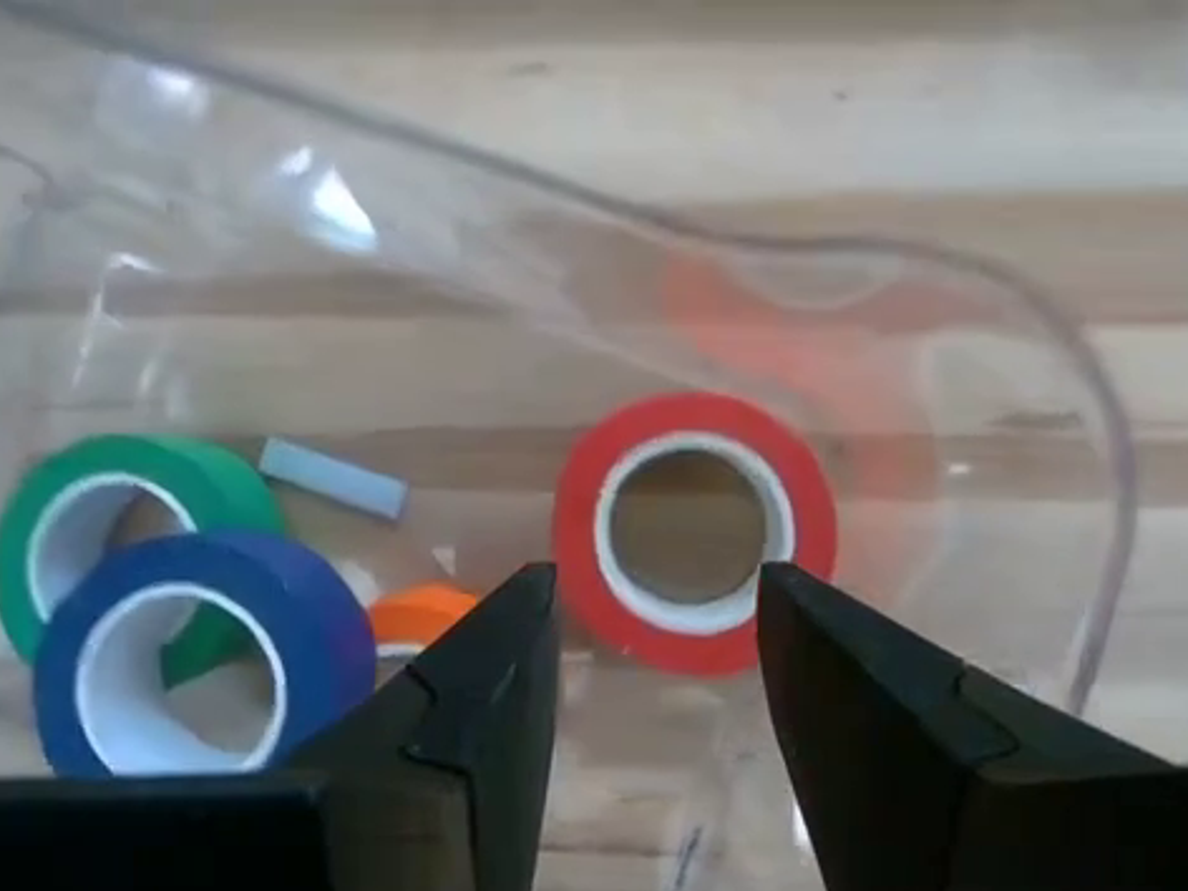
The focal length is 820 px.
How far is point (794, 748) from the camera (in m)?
0.092
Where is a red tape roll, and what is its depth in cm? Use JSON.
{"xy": [680, 638], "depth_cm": 17.8}
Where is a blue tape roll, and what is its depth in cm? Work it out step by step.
Pixel: (114, 733)
Edge pixels: (37, 658), (374, 646)
Apparent size = √((374 − 37)² + (658 − 646)²) = 337 px
Real size ≈ 6.9 cm
Depth = focal length × real size ÷ apparent size = 820 × 6.9 ÷ 337 = 16.8 cm
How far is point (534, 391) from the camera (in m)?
0.210
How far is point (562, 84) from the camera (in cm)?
21.2
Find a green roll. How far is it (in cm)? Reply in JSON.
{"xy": [69, 502], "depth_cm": 18.7}
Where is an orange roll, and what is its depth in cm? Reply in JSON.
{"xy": [416, 612], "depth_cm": 19.6}
